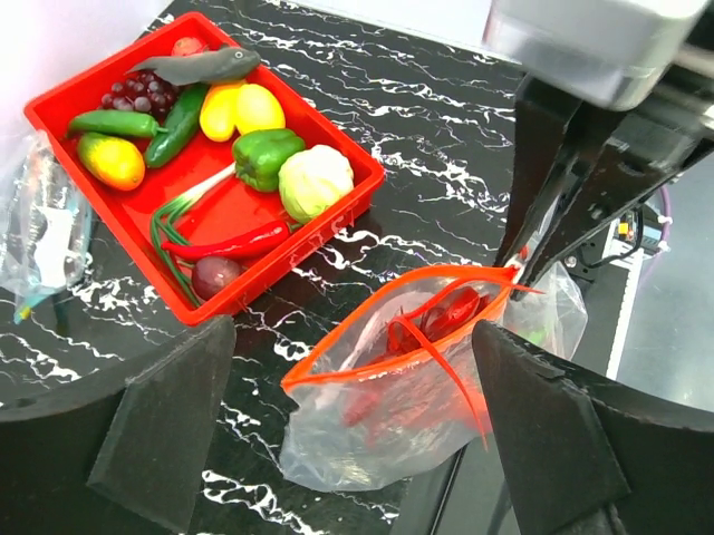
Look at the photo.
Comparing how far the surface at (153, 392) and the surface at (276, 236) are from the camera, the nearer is the surface at (153, 392).
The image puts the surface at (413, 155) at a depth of six hundred thirty-two millimetres.
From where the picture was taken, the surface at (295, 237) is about four hundred ninety-four millimetres away.
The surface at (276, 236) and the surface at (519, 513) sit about four hundred seventy-seven millimetres from each other.
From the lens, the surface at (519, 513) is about one hundred two millimetres away.
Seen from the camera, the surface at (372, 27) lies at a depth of seven hundred fifty-two millimetres.
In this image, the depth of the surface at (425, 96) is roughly six hundred eighty millimetres.
